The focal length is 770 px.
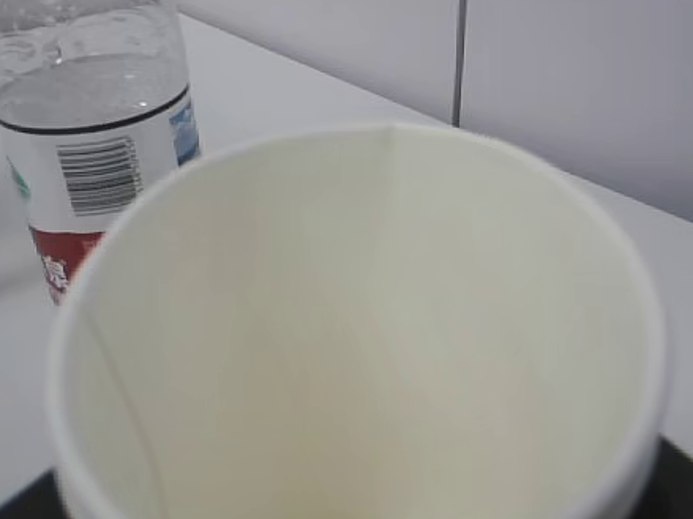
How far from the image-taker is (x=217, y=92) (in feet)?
1.935

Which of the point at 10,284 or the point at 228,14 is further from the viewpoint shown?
the point at 228,14

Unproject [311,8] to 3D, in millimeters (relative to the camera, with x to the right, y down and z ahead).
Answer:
(-26, -192, 594)

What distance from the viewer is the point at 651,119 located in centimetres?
41.3

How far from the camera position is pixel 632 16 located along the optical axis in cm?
39.6

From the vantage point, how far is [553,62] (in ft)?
1.465

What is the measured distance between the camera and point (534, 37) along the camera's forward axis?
449mm

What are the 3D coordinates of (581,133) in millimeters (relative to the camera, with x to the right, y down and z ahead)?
(139, -75, 454)

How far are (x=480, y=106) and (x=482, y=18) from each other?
5.8 centimetres

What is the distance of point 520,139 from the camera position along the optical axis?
19.42 inches

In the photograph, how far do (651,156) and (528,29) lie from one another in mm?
103

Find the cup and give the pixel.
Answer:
(357,377)

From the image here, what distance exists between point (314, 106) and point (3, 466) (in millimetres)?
339

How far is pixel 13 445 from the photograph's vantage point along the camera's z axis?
1.002 feet

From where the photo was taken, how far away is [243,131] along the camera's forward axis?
1.730 ft

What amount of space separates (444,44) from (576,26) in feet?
0.334
